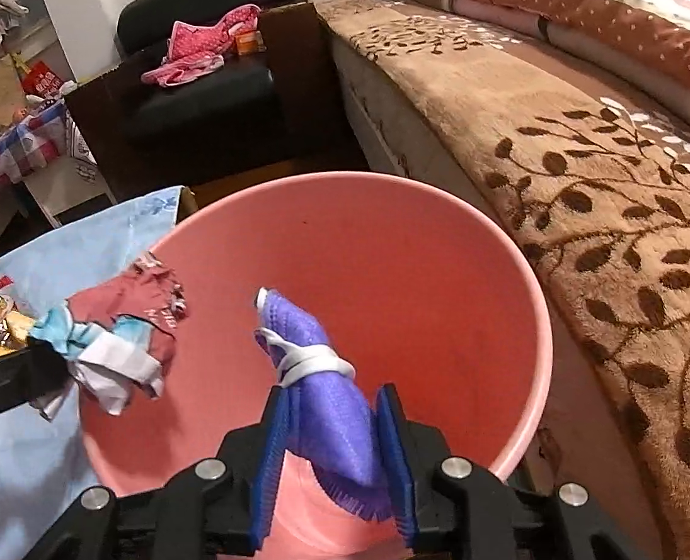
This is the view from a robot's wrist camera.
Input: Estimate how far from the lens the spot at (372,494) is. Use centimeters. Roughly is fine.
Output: Maybe 10 cm.
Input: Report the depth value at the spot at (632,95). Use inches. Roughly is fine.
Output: Roughly 12 in.
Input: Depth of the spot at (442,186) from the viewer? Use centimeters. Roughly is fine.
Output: It's 45 cm away.
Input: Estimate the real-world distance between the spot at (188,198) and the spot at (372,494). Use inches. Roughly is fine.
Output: Best guess: 12 in.
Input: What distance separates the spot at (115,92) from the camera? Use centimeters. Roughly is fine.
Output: Around 106 cm.
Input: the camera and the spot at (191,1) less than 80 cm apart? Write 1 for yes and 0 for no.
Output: 0
